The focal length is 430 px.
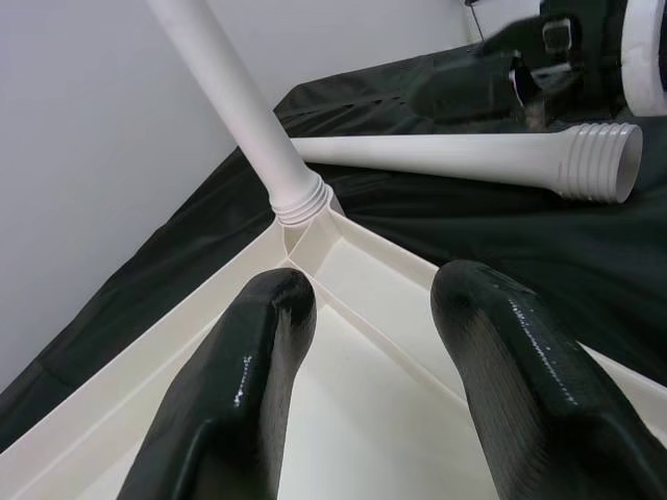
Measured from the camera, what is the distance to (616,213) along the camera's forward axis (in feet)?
0.770

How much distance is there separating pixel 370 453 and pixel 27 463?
0.208 m

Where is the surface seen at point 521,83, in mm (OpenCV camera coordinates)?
(75, -66, 170)

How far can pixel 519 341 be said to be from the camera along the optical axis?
64 millimetres

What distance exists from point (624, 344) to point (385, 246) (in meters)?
0.136

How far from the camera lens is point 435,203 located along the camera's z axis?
12.48 inches

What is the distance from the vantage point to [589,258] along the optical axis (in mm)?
224

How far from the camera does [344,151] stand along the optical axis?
0.393 m

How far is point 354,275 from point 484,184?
117 mm

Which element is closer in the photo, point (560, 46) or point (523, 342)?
point (523, 342)

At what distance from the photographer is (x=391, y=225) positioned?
0.315 metres

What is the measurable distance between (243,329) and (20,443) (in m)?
0.265

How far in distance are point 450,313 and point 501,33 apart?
0.151 metres

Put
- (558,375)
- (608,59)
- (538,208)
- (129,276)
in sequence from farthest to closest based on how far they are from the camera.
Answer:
(129,276)
(538,208)
(608,59)
(558,375)

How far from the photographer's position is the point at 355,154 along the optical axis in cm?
38.0

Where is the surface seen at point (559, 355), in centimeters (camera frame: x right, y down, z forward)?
(3.2, 1.6, 6.1)

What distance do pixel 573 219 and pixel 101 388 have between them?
0.990ft

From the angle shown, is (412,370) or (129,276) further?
(129,276)

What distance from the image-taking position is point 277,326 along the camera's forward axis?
0.071m

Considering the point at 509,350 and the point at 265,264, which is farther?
the point at 265,264

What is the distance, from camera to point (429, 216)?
311 mm

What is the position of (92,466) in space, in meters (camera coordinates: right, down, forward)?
(-0.145, 0.130, 0.251)

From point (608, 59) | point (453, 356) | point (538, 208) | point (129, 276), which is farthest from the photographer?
point (129, 276)
